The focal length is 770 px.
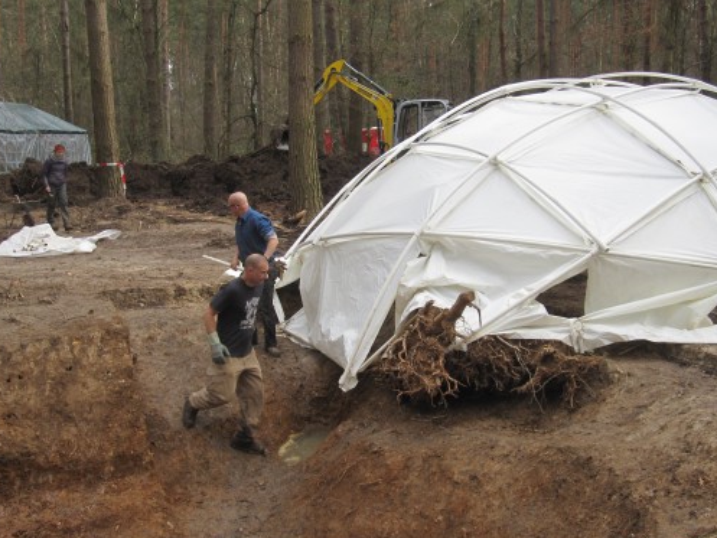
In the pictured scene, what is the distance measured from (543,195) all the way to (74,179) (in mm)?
16465

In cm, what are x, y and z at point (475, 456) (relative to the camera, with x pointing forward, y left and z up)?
(595, -91, -147)

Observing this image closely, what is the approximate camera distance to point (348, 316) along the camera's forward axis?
8.02 m

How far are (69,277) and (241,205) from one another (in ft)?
10.2

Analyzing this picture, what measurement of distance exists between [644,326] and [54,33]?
29.9 metres

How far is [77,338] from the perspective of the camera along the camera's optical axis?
7.41 meters

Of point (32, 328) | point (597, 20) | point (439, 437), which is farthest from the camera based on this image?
point (597, 20)

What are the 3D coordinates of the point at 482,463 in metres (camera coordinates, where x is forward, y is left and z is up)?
(5.84, -0.95, -1.50)

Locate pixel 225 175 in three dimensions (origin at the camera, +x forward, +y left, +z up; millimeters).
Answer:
(20573, 3539, 2501)

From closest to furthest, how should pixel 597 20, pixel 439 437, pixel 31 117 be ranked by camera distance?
pixel 439 437 → pixel 31 117 → pixel 597 20

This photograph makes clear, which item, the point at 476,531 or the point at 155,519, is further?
the point at 155,519

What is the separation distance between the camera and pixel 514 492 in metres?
5.45

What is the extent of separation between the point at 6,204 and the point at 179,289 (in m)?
11.9

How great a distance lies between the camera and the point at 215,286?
9.43 meters

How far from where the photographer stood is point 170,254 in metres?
11.7

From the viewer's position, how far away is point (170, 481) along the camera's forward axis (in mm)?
7088

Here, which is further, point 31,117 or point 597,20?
point 597,20

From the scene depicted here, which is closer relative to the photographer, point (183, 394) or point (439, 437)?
point (439, 437)

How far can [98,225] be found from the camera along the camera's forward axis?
48.7ft

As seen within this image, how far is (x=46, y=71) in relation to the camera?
33.4m

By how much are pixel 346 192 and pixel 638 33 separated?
42.4 feet

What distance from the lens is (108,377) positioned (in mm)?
7305

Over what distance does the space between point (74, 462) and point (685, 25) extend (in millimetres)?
22250
